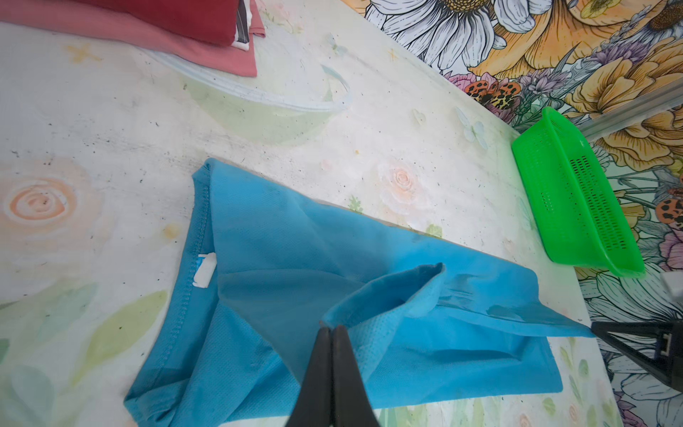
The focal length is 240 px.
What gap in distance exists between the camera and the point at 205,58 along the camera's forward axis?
25.9 cm

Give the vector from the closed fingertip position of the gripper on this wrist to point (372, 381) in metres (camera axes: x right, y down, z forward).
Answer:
(0.040, 0.110, 0.141)

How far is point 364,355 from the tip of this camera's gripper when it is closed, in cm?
1.9

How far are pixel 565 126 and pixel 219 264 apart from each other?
0.856 metres

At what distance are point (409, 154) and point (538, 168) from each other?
388mm

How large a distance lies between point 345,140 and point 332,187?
0.253 feet

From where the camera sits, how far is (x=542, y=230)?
54.5 cm

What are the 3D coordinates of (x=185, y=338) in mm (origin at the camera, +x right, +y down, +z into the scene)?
(-114, 95, 185)

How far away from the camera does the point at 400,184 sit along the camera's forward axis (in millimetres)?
368

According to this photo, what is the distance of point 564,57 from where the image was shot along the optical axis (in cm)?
54.3

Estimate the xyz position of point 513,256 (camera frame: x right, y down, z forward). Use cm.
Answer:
(35.0, 9.1, 46.5)

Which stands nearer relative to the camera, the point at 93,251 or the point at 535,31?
the point at 93,251

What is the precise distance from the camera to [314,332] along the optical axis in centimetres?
14.2

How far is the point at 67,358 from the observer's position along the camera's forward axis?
0.507ft

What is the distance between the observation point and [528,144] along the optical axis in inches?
23.22

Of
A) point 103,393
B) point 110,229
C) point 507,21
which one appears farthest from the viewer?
point 507,21

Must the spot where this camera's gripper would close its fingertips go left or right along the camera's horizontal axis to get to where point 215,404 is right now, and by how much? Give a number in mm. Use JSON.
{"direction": "left", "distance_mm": 82}

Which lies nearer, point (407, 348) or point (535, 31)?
point (407, 348)

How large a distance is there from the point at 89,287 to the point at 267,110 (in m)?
0.223

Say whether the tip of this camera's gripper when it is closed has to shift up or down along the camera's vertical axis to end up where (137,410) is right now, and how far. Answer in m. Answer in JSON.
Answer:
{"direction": "down", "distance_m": 0.075}

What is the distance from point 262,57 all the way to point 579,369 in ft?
2.445

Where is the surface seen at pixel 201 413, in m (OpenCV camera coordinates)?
(-0.090, 0.133, 0.165)

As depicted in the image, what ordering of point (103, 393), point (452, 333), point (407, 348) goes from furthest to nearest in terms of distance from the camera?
point (452, 333) > point (407, 348) > point (103, 393)

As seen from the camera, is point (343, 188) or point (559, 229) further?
point (559, 229)

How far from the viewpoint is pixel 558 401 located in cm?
39.3

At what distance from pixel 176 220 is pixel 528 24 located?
708mm

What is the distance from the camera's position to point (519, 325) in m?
0.337
